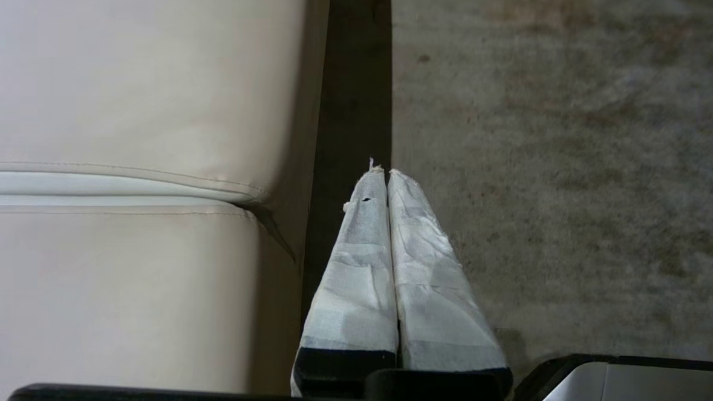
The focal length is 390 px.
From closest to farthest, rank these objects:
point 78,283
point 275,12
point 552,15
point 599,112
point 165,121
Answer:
point 78,283, point 165,121, point 275,12, point 599,112, point 552,15

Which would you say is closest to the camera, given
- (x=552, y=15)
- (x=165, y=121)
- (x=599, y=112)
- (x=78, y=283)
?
(x=78, y=283)

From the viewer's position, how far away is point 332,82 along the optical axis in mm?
830

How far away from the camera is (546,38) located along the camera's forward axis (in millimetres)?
870

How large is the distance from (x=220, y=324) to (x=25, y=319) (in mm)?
124

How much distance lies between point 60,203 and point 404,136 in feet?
1.986

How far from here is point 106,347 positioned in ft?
0.772

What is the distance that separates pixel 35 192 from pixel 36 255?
55 millimetres

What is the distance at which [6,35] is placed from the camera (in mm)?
328

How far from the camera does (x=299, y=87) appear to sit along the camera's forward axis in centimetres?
34.1

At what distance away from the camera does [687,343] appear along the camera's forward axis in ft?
2.130

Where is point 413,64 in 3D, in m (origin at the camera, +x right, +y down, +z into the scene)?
(0.121, -0.290, 0.846)

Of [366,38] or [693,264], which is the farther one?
[366,38]

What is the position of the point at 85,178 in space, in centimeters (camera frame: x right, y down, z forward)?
(-20.2, -1.6, 28.7)

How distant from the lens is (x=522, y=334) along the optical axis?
0.655 m

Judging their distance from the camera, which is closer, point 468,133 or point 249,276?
point 249,276

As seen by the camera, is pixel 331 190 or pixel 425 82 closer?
pixel 331 190

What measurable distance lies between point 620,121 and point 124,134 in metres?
0.870

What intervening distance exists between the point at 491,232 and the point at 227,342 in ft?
1.879

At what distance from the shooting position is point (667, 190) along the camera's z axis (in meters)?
0.743

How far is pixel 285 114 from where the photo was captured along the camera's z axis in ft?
1.045

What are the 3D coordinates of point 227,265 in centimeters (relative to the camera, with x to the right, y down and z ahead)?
(-8.8, 4.4, 26.6)

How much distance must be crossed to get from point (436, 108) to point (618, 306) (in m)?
0.482
